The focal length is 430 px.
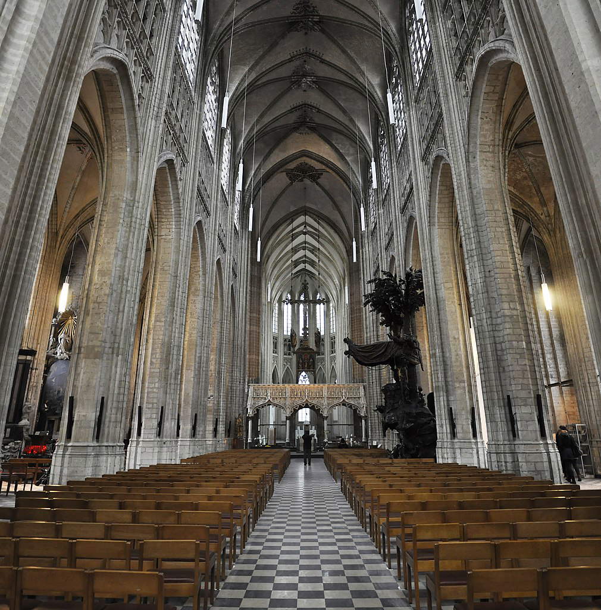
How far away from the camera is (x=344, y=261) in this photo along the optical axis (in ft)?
115

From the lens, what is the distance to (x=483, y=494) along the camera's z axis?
187 inches

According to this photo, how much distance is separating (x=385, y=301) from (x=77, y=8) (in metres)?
9.75

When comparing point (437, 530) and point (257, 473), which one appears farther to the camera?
point (257, 473)

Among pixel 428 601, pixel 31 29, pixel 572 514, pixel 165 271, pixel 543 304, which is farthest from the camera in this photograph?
pixel 543 304

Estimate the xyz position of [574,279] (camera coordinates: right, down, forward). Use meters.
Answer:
(10.23, -0.94, 15.88)

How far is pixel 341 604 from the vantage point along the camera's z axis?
3.50m

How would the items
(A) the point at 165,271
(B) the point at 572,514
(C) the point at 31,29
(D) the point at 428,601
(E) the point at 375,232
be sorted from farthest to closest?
(E) the point at 375,232 → (A) the point at 165,271 → (C) the point at 31,29 → (B) the point at 572,514 → (D) the point at 428,601

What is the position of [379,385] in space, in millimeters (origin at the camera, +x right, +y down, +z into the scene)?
(4188, 4282, 22594)

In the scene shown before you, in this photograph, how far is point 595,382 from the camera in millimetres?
14570

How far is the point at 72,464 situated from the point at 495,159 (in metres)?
11.0

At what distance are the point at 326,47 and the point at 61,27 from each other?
16.9 metres

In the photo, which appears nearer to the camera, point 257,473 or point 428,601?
point 428,601

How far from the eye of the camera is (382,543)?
511 cm

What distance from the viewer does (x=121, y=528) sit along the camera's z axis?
123 inches

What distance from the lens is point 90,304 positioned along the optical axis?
29.7ft

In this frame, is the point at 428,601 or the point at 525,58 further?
the point at 525,58

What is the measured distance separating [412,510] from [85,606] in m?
3.12

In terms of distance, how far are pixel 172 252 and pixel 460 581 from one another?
1218 centimetres

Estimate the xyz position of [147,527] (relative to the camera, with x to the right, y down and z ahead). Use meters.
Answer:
(-1.12, 1.63, 3.12)

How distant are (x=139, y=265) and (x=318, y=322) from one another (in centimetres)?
4059

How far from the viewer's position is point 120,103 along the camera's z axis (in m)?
9.83

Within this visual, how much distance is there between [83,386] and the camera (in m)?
8.68
